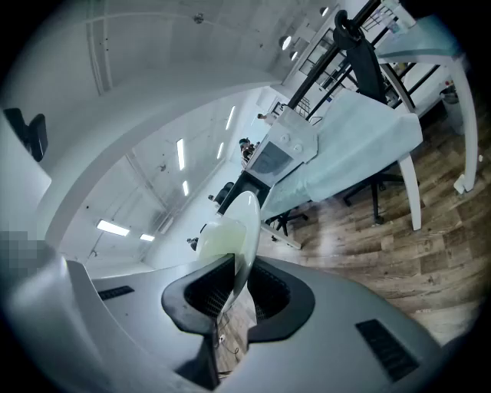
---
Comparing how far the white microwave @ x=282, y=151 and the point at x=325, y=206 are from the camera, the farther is the point at x=325, y=206.
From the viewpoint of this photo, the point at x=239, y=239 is one hundred eight millimetres away.
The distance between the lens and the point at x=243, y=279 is ninety millimetres.
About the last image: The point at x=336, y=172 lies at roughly three hundred forty-nine millimetres from the camera.
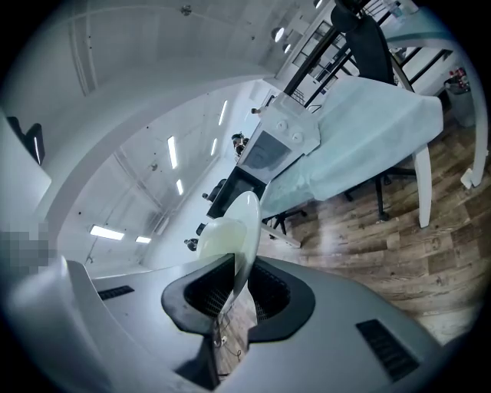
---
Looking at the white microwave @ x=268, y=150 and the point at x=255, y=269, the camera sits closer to the point at x=255, y=269.
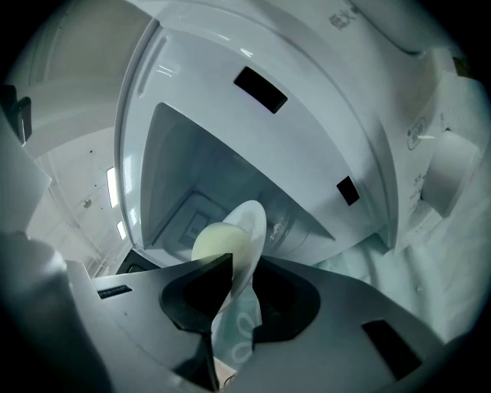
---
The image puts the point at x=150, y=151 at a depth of seventy-four millimetres.
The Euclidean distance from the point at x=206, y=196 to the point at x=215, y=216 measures seventy-seven millimetres.
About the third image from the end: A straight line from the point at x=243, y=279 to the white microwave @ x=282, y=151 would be six hundred twenty millimetres long.
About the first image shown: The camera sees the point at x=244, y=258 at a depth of ninety-seven millimetres.
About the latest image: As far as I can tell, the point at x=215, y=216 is four hundred two millimetres from the camera.
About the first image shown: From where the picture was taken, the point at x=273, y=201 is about six hundred ninety-seven millimetres away.
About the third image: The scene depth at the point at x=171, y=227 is two hundred eighty millimetres.
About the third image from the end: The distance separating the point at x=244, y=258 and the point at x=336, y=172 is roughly four hundred forty-one millimetres.
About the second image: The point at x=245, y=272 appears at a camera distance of ninety-two millimetres.
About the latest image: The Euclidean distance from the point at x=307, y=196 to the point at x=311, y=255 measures eighty-seven millimetres.
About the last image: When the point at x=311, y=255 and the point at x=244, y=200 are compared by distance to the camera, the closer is the point at x=311, y=255.
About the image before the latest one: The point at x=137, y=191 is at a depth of two thousand nine hundred seventeen millimetres.
